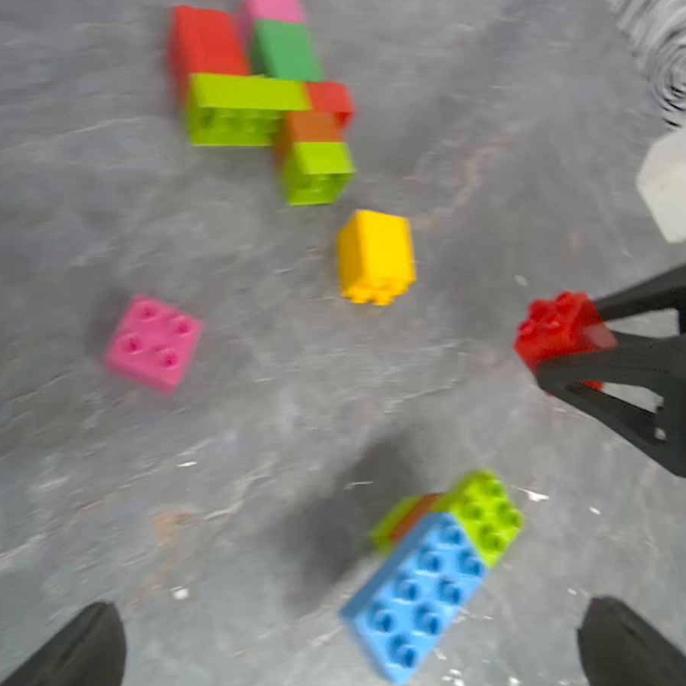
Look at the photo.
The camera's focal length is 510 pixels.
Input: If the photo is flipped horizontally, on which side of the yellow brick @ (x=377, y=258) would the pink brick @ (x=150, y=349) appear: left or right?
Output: Right.
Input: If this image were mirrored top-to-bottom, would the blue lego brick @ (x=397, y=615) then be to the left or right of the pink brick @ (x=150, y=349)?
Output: Right.
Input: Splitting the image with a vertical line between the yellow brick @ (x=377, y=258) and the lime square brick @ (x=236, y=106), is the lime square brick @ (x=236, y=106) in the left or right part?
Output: Left.
